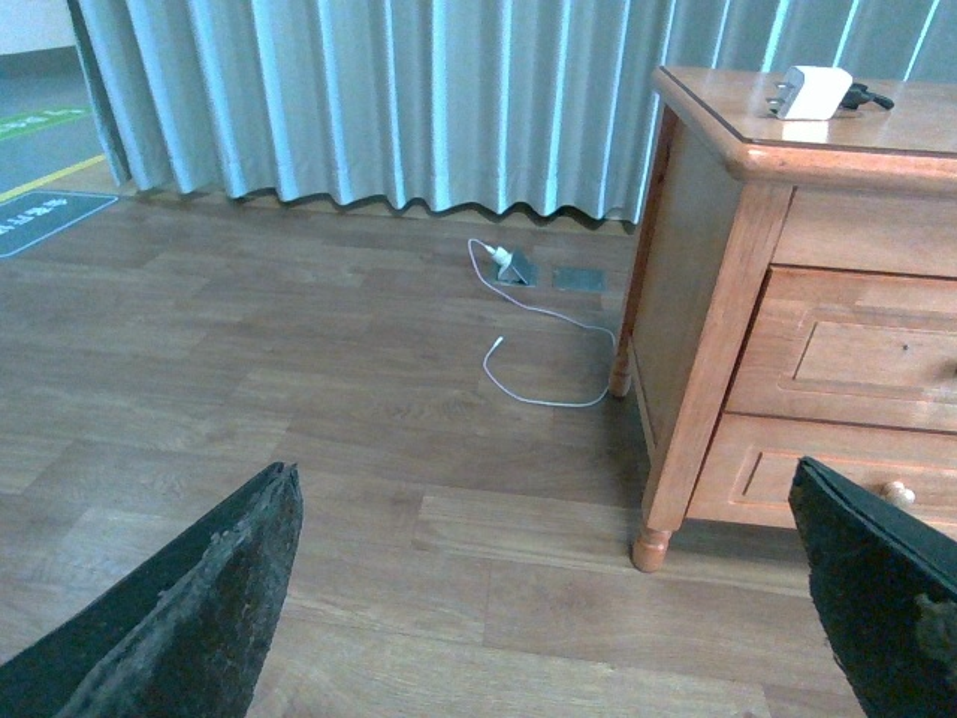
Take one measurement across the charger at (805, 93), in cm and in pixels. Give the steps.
Physical span ~ 5.1 cm
Opposite edges: (778, 93), (845, 93)
Span in the image = 845 - 778 = 67 px
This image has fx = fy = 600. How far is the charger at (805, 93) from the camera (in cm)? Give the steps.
Depth = focal length * physical span / span in the image = 600 * 5.1 / 67 = 45.7 cm
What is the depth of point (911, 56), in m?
1.33
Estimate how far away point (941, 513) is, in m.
0.60
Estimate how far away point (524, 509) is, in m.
0.82
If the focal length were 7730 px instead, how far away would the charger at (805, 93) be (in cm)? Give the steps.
Depth = focal length * physical span / span in the image = 7730 * 5.1 / 67 = 588.4 cm
